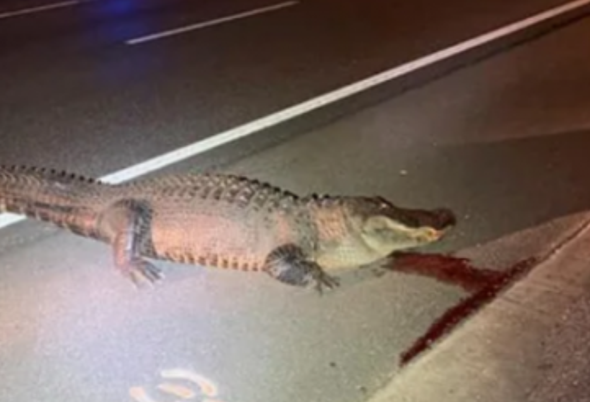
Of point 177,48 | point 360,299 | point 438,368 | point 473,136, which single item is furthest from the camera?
point 177,48

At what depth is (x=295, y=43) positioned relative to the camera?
11.5 m

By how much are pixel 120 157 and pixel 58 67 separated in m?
3.46

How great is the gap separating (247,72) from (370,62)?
131 cm

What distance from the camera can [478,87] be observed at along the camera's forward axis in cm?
959

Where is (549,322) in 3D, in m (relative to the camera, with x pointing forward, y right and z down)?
(4.97, 1.25, 0.60)

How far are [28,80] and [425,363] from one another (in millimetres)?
6740

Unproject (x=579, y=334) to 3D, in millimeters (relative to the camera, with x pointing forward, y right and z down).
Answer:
(4853, 1355, 639)

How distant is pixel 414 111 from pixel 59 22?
6551 mm

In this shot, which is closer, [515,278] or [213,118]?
[515,278]

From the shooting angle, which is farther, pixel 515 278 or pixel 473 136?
pixel 473 136

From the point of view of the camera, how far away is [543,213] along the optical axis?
255 inches

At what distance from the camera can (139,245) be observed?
5663 mm

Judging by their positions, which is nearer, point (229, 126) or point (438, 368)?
point (438, 368)

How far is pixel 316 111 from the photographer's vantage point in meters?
8.78

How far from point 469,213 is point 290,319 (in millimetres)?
1834

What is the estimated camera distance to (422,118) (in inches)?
339

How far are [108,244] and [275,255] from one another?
1140 mm

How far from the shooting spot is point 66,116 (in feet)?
28.9

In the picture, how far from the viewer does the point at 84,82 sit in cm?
995

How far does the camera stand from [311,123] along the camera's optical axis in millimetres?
8476

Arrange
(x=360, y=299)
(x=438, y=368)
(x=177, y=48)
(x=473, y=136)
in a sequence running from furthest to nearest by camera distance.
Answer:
(x=177, y=48) > (x=473, y=136) > (x=360, y=299) > (x=438, y=368)

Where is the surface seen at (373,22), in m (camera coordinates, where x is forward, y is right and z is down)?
(12.66, 0.96, -2.21)
